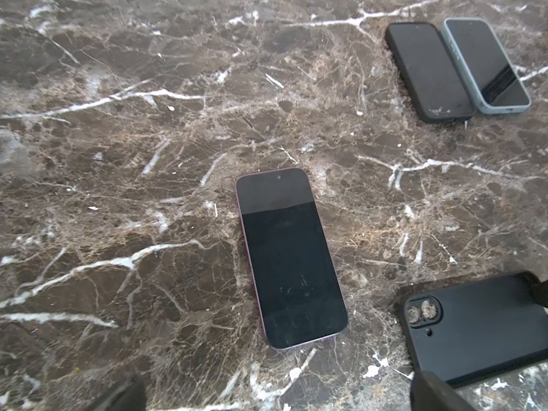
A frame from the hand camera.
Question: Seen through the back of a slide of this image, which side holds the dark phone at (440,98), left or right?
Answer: left

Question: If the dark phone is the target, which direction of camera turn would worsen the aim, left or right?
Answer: left

